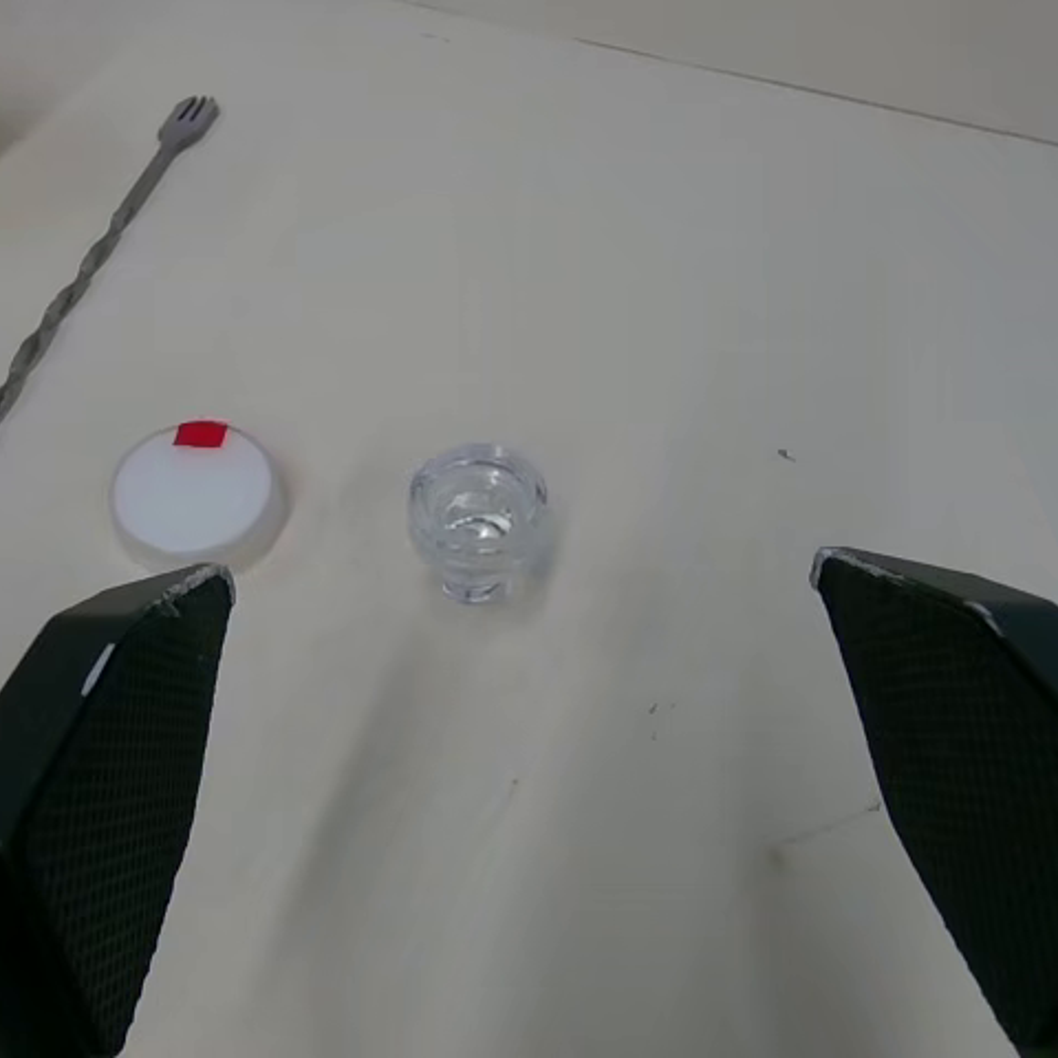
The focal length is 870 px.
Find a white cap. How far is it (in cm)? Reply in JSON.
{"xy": [195, 490], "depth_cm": 18.8}
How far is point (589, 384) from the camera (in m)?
0.221
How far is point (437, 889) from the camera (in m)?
0.150
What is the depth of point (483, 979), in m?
0.142
